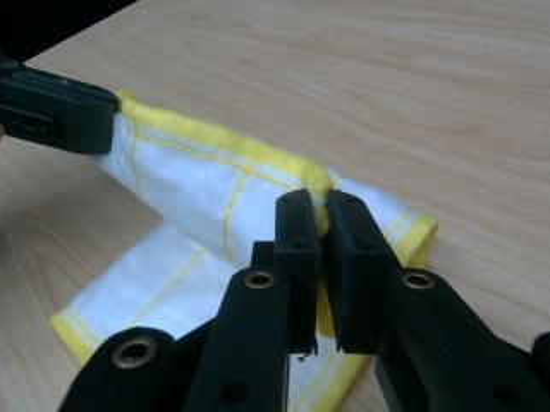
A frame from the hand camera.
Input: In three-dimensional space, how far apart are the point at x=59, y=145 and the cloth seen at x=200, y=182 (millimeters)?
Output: 73 mm
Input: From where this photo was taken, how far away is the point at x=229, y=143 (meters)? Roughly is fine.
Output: 0.11 m
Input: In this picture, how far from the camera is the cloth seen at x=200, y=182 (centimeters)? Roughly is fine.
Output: 12 cm
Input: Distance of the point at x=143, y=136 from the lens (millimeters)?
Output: 138 mm
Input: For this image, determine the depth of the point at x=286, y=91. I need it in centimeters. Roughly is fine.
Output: 29 cm
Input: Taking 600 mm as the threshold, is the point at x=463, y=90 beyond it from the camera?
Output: no
